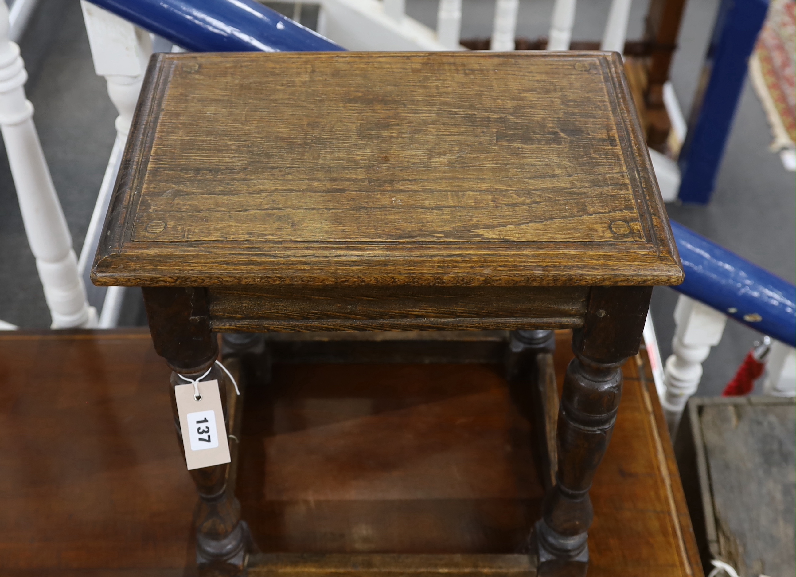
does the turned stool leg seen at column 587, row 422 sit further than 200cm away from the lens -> No
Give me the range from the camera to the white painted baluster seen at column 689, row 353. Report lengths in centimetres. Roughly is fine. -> Somewhere near 148cm.
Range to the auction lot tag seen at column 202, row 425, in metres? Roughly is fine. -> It's roughly 1.06m from the lens.
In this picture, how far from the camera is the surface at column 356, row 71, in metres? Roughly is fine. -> About 1.13m from the camera.
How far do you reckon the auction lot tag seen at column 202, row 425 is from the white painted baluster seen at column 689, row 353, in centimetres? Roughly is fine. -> 67cm or so.
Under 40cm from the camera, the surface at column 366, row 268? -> No
